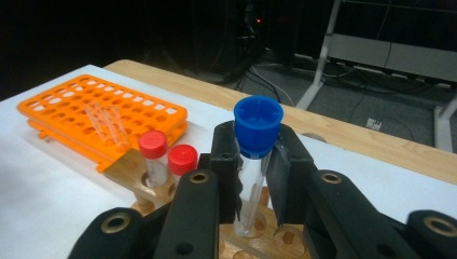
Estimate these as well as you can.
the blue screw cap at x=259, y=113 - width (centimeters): 1.2
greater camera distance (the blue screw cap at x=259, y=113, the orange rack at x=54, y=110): orange rack
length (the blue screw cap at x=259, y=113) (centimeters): 2.0
